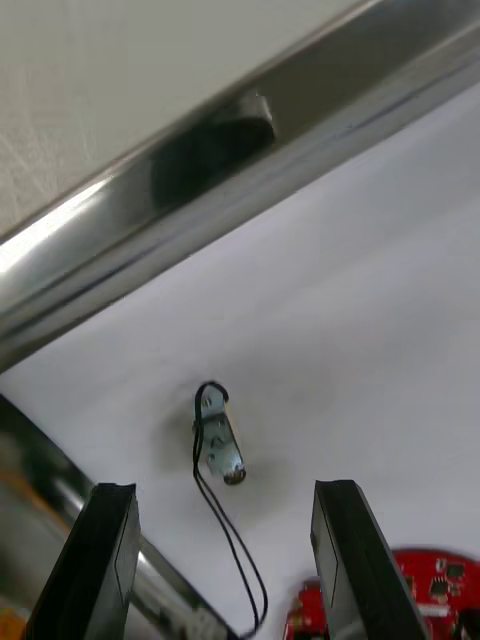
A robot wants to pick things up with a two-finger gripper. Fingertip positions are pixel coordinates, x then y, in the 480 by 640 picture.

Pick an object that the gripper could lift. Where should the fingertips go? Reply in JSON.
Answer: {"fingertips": [[157, 450], [273, 424]]}

